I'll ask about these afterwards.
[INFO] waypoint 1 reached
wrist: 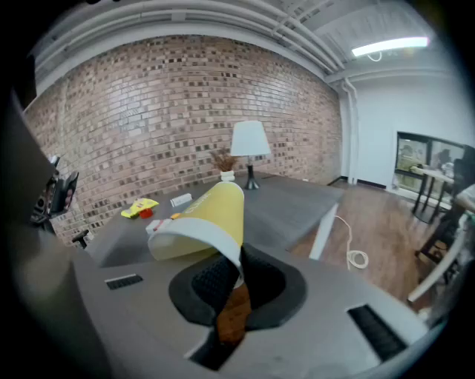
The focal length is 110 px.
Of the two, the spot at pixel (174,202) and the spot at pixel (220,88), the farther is the spot at pixel (220,88).
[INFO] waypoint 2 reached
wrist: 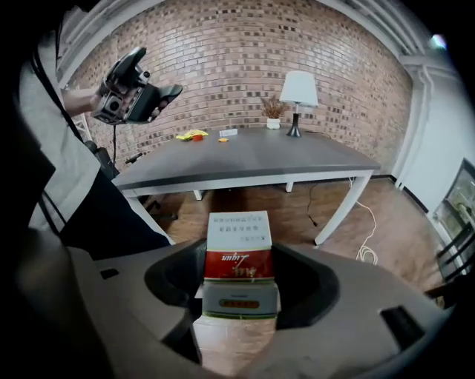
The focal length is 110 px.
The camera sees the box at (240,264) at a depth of 8.3 centimeters.
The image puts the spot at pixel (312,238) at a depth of 82.3 centimeters.
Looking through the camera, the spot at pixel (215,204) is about 125.5 centimeters away.
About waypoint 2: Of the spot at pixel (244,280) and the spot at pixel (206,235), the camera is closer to the spot at pixel (244,280).
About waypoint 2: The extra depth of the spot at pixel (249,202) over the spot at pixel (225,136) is 58.7 centimeters.
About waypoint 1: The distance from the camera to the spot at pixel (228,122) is 95.4 centimeters.
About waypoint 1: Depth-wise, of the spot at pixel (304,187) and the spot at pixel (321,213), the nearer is the spot at pixel (321,213).
